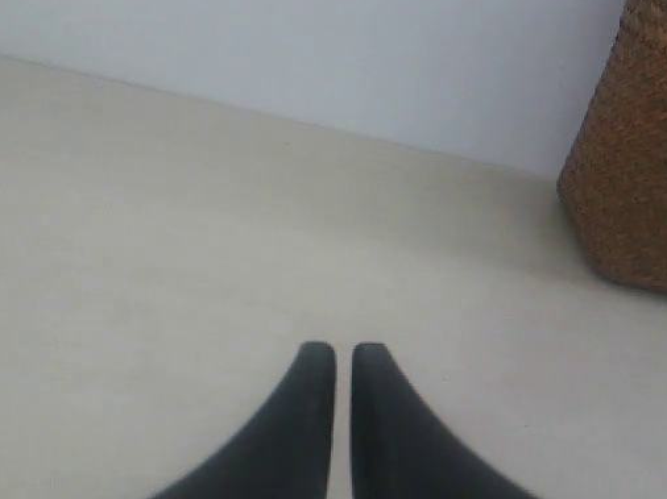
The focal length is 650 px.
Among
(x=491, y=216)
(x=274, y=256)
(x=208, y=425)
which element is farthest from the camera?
(x=491, y=216)

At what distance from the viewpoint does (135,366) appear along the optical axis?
360 mm

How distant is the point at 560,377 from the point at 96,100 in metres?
0.48

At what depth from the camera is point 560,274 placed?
521 millimetres

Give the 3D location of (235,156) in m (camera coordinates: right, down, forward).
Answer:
(-0.089, -0.085, 0.589)

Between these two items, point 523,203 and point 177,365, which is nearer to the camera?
point 177,365

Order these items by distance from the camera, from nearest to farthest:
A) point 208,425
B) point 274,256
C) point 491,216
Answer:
point 208,425 < point 274,256 < point 491,216

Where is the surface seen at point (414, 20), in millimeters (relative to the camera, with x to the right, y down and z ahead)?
(77, -217, 611)

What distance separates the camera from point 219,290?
42.6 centimetres

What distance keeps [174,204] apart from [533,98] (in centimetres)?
36.8

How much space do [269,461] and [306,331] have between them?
33.7 cm

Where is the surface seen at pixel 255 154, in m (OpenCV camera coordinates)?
(-0.072, -0.088, 0.598)

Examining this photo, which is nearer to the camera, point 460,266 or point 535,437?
point 535,437

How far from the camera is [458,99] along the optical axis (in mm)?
650

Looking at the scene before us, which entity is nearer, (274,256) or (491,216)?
(274,256)

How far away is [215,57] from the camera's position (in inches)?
25.74

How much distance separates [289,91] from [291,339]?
0.34m

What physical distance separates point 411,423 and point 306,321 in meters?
0.34

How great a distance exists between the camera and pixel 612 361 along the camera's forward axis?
0.44 m

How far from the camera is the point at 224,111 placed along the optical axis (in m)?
0.67

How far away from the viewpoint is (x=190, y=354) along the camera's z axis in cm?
37.5

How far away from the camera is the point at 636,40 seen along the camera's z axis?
46.4 cm

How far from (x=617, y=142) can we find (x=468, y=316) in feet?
0.58
